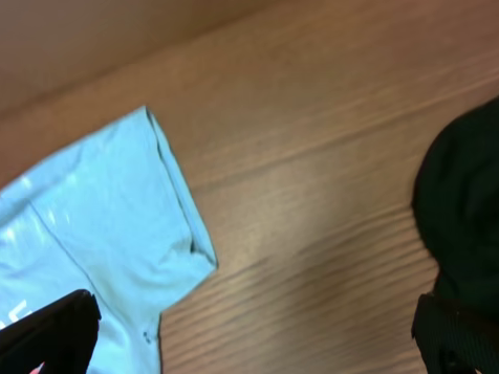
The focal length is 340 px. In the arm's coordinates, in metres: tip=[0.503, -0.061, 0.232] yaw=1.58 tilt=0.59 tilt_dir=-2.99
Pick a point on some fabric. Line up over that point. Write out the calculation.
Fabric: pixel (92, 226)
Going straight down, the gripper lands at: (280, 258)
Error right in the picture: about -0.196 m
Error up in the picture: about 0.030 m
Picture right, in the arm's axes = (cos(yaw), sin(yaw)) = (cos(1.58), sin(1.58)) = (-0.009, 1.000)
Picture up, in the arm's axes = (-sin(yaw), cos(yaw)) = (-1.000, -0.009)
Move = error right * picture right + error up * picture up = -0.196 * (-0.009, 1.000) + 0.030 * (-1.000, -0.009) = (-0.028, -0.196) m
Target = tip + move = (0.503, -0.061) + (-0.028, -0.196) = (0.475, -0.257) m
Length of the move = sqrt((-0.028)^2 + (-0.196)^2) = 0.198 m
Lined up already (within 0.02 m)? 0.198 >= 0.02, so no
